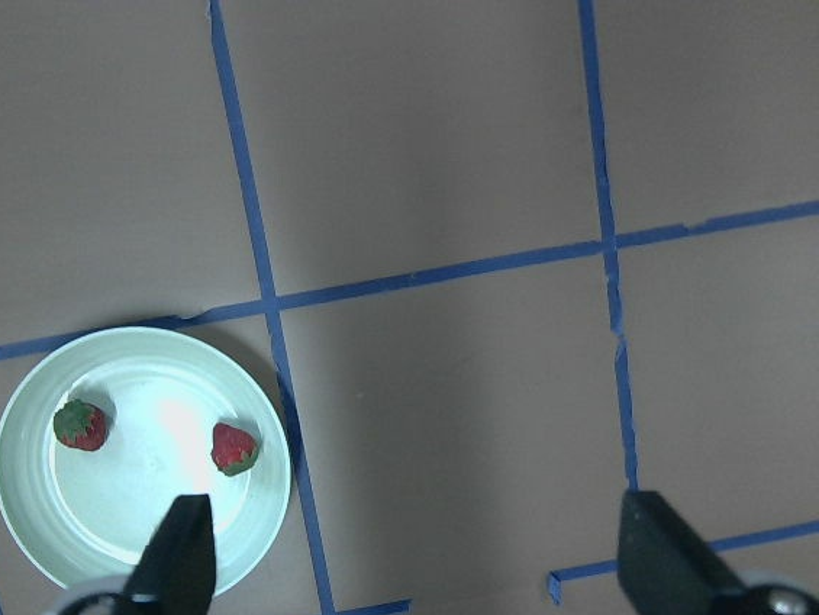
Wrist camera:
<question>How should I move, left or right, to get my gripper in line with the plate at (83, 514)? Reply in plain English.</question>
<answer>Confirmed: left.</answer>
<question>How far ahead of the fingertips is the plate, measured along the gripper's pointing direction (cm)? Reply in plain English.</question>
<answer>29.0 cm from the fingertips.</answer>
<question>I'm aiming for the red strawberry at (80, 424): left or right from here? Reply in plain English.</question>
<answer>That's left.</answer>
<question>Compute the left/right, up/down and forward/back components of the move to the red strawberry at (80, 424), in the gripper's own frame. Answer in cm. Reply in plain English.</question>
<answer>It's 20.6 cm to the left, 7.1 cm down and 27.2 cm forward in the gripper's frame.</answer>
